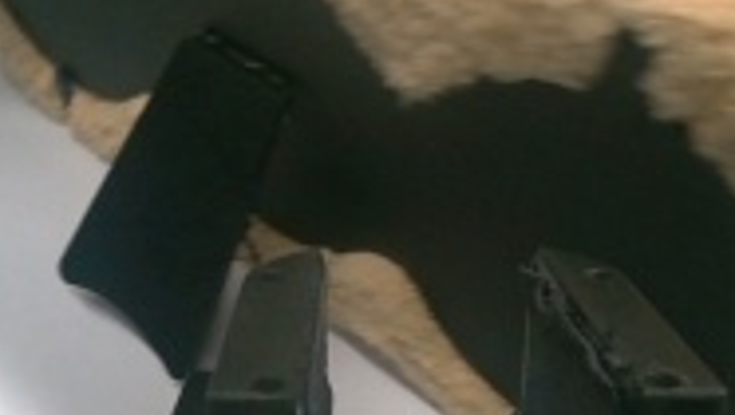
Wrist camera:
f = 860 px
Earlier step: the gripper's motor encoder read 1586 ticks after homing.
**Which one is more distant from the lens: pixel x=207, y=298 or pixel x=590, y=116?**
Pixel x=207, y=298

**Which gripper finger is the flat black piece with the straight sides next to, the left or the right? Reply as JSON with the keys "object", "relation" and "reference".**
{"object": "flat black piece", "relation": "next to", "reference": "left gripper finger"}

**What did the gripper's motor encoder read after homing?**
1586 ticks

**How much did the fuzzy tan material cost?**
Can't tell from the photo.

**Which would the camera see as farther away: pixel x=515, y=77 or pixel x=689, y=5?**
Pixel x=515, y=77

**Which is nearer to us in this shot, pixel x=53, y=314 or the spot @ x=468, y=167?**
The spot @ x=468, y=167

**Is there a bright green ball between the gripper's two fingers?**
No, there is no green ball between the fingers.

